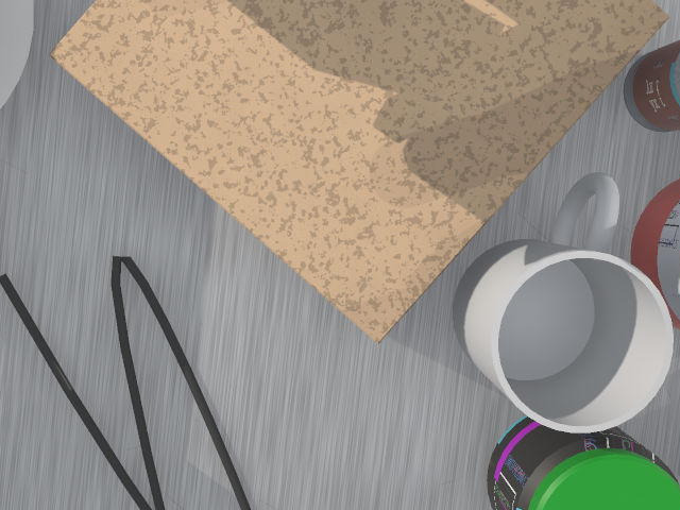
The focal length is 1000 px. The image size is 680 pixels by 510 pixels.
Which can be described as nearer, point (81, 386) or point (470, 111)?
point (470, 111)

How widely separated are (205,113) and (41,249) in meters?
0.127

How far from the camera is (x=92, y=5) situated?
0.454m

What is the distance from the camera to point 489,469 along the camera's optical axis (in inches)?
20.70

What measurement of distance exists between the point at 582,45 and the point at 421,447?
222 mm

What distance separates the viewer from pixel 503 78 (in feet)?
1.520

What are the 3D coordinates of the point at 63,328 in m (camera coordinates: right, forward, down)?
(-0.145, 0.522, 0.039)

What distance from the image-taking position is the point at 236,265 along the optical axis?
1.717 ft

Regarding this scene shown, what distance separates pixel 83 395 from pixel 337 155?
0.622ft

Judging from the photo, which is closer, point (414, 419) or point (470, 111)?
point (470, 111)

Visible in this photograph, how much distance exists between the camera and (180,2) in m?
0.455

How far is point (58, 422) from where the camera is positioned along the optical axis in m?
0.525

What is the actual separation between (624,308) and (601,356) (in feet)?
0.110

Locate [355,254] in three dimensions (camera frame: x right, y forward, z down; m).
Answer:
(0.007, 0.466, 0.000)

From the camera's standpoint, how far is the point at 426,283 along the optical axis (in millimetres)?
468

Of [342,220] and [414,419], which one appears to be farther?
[414,419]

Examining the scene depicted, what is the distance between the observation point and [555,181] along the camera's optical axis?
1.729 ft
